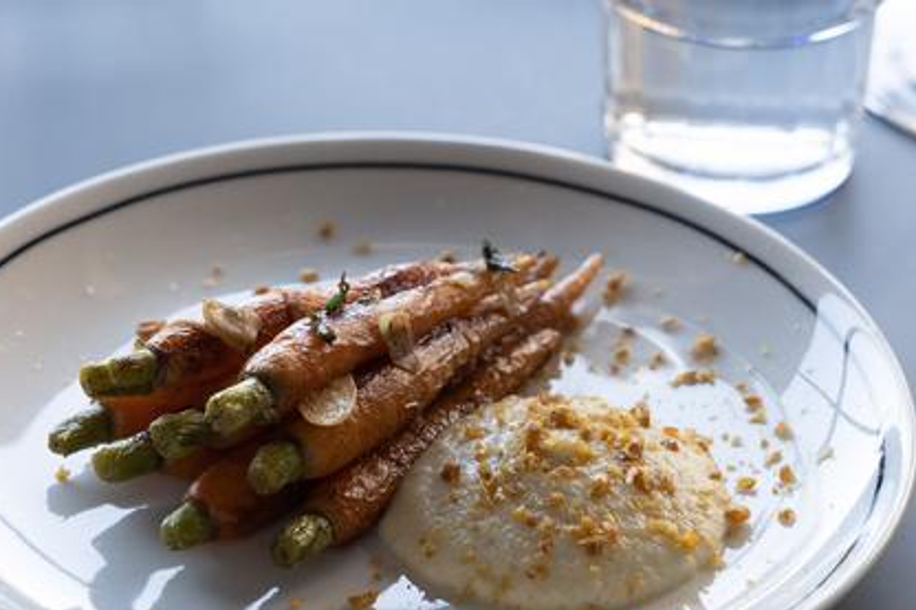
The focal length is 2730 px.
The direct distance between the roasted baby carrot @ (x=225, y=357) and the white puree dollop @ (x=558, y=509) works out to 8.6 cm.
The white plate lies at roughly 57.6 cm from the camera.
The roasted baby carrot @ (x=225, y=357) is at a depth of 61.4 cm.
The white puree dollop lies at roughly 58.5 cm from the camera.
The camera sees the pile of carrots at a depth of 60.3 cm.
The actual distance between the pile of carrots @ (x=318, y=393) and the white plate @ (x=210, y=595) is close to 5.5 cm.
